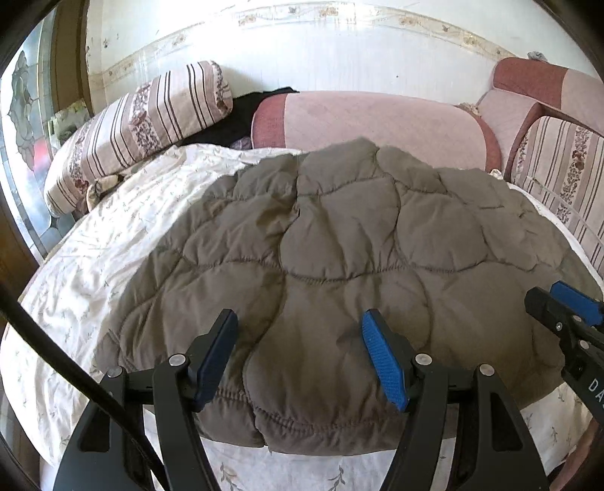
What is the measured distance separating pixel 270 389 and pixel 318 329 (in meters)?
0.04

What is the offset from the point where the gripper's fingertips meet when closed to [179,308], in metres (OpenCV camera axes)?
(-0.083, 0.003, 0.011)

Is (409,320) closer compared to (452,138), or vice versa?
(409,320)

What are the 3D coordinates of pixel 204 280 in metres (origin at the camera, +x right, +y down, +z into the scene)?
(-0.070, 0.020, 0.160)

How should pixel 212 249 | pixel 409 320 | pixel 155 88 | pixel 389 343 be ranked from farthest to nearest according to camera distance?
1. pixel 155 88
2. pixel 212 249
3. pixel 409 320
4. pixel 389 343

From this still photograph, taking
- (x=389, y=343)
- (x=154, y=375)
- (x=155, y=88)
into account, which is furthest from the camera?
(x=155, y=88)

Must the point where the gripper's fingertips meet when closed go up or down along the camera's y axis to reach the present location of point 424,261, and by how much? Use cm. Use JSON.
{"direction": "up", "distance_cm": 2.9}

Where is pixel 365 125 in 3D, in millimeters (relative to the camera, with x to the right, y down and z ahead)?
(173, -335, 533)

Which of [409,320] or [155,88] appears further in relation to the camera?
[155,88]

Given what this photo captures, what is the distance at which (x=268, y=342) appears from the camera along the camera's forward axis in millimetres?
121

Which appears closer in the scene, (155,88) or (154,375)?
(154,375)

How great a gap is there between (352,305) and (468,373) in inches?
2.98

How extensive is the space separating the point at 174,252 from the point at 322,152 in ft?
0.63

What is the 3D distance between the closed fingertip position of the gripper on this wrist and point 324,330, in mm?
18

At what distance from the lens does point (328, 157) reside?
239 millimetres

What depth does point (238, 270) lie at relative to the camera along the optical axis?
0.16 meters

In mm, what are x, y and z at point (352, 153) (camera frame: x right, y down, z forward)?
(56, -107, 230)

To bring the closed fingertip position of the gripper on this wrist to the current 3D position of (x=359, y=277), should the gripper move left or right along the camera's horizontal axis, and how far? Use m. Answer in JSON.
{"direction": "right", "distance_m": 0.037}

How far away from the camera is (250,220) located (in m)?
0.20

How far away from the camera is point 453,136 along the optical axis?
0.52 metres

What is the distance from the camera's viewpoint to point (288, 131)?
55.7 cm

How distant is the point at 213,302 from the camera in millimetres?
144

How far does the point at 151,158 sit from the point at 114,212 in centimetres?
21.4

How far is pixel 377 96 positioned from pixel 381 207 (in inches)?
23.27

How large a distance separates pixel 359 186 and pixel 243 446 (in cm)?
22.5

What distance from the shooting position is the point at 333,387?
0.330 feet

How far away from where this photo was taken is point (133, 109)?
468mm
